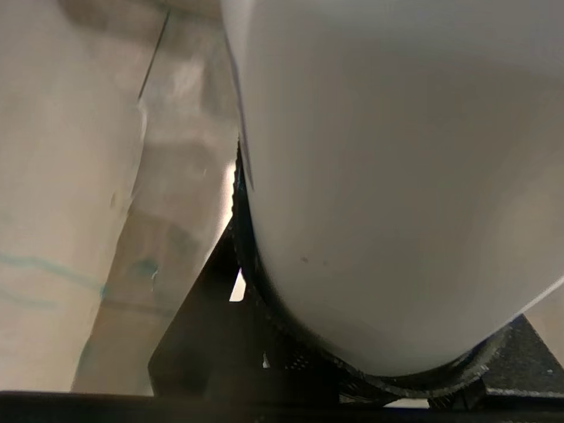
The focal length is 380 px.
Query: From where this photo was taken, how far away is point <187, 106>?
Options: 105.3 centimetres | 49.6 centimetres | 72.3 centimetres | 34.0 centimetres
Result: 49.6 centimetres
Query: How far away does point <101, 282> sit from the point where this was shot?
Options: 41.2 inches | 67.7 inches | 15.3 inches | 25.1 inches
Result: 15.3 inches
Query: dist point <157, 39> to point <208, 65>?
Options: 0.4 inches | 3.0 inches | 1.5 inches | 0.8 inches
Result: 3.0 inches
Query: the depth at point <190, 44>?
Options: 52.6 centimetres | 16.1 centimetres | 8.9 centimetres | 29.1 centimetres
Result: 52.6 centimetres
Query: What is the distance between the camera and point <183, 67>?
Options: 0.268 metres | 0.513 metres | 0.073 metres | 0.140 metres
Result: 0.513 metres
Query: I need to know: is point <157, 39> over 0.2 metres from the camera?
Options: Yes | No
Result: Yes
